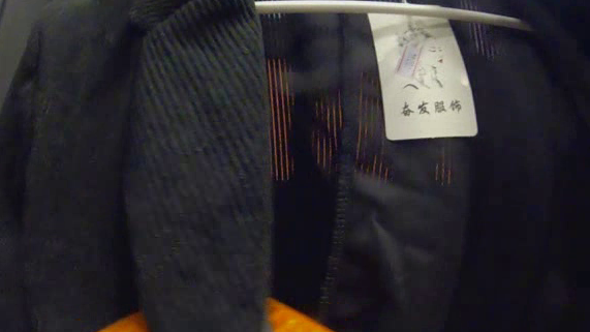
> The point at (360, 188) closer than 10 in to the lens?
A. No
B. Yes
B
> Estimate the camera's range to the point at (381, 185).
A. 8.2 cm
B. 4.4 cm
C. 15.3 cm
C
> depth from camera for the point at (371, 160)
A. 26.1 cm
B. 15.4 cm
B
